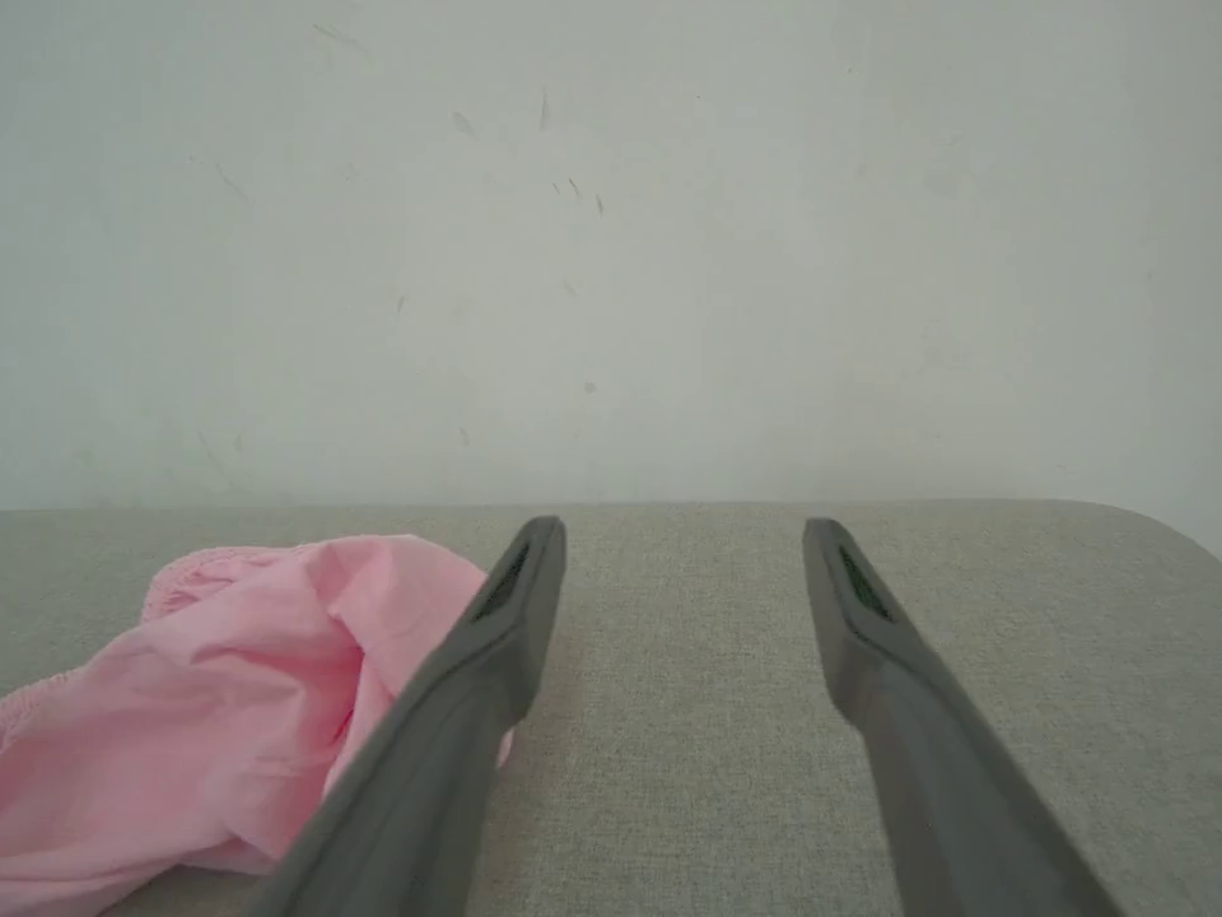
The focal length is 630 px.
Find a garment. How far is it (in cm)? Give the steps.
Location: (157, 762)
Endpoints: (122, 635), (250, 871)
Size in the image = sqrt((250 - 122)^2 + (871 - 635)^2) = 268 px
True size ≈ 9.6 cm
Depth = focal length * true size / size in the image = 630 * 9.6 / 268 = 22.6 cm
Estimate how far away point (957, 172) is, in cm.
46.1
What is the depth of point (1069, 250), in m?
0.479
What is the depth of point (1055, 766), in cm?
24.7
